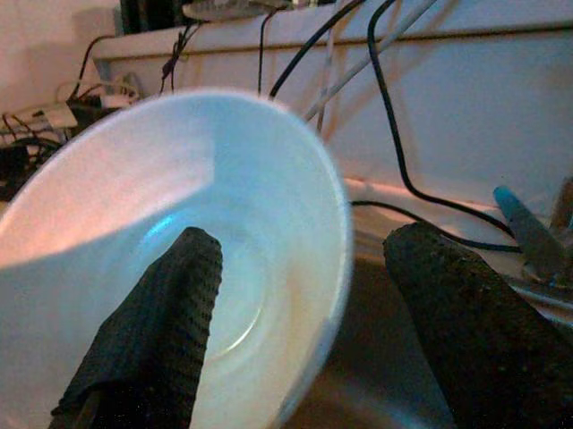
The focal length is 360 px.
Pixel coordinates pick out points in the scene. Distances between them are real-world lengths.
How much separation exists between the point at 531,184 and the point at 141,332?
36.0cm

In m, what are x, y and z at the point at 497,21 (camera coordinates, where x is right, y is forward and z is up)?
(0.178, 0.299, 0.158)

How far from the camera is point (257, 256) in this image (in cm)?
17.9

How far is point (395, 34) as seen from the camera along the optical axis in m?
0.34

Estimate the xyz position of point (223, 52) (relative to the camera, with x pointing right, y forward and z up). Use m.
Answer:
(-0.089, 0.528, 0.232)

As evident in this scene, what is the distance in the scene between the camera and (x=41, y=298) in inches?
6.71

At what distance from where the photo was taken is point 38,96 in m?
0.75

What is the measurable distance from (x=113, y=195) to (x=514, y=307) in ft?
0.61

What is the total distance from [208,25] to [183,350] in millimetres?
554

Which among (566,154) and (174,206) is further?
(566,154)

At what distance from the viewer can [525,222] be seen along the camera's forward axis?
26.5 cm

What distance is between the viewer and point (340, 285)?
0.368 feet

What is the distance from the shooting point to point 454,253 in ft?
0.27

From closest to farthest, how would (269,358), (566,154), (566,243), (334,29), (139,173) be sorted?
(269,358) < (139,173) < (566,243) < (566,154) < (334,29)

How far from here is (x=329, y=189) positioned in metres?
0.13

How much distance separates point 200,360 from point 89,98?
2.457 ft

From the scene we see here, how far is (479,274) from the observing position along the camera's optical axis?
7.2 cm

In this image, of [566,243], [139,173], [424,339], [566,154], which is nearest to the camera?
[424,339]

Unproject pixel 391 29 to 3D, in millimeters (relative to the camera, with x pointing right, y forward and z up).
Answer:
(104, 348, 176)

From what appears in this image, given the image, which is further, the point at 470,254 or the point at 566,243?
the point at 566,243

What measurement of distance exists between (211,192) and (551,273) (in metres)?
0.26

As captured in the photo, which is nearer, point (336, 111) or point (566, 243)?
point (566, 243)

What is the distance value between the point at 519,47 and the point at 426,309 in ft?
1.07
